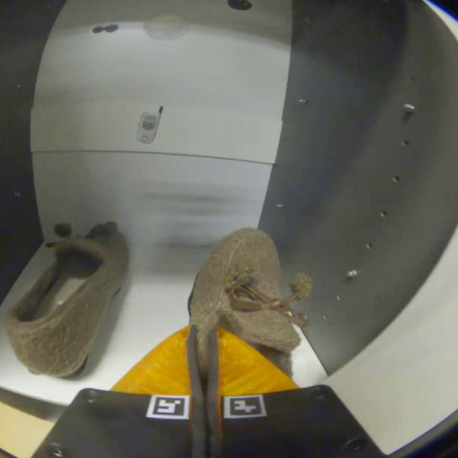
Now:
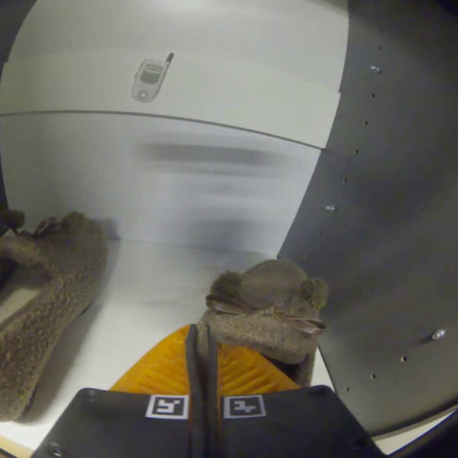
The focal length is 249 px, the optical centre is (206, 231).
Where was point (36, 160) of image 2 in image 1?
[65, 188]
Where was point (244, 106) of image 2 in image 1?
[214, 142]
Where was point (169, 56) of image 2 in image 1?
[160, 108]
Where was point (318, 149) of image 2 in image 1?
[270, 164]
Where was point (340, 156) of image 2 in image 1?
[284, 167]
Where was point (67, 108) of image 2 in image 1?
[89, 149]
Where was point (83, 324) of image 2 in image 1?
[120, 299]
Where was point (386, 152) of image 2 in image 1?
[311, 164]
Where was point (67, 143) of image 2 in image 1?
[91, 175]
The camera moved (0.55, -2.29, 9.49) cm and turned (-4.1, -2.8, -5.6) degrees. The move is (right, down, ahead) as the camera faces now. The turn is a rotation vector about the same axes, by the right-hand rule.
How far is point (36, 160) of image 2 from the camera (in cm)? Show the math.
Match in image 1: (65, 188)
Lens distortion: too large to triangulate
Depth ≈ 19.9 cm
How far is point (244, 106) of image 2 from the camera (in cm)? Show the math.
Match in image 1: (214, 142)
Lens distortion: too large to triangulate
Depth ≈ 18.9 cm
